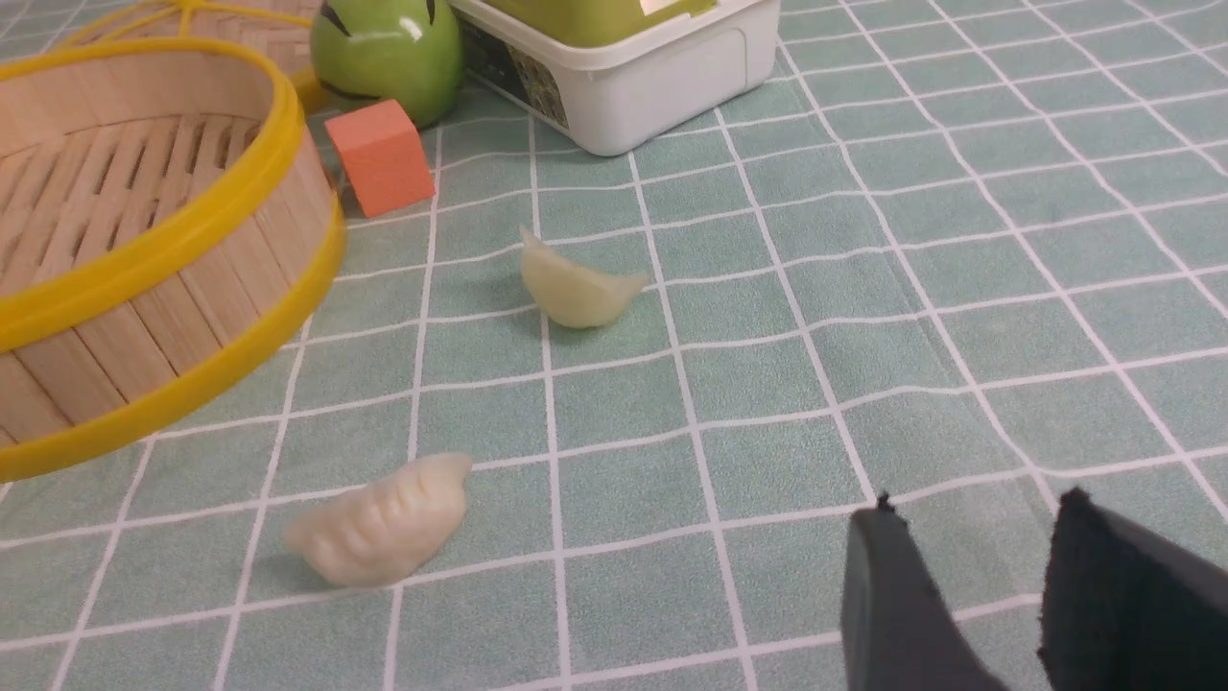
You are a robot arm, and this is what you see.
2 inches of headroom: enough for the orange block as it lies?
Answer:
Yes
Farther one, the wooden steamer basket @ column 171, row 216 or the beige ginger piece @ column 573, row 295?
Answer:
The wooden steamer basket
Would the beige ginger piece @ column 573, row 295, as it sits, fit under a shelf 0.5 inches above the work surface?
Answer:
No
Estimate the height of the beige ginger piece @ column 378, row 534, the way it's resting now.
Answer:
0.9 inches
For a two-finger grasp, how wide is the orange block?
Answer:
1.4 inches
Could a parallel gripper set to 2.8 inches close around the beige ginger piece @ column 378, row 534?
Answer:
Yes
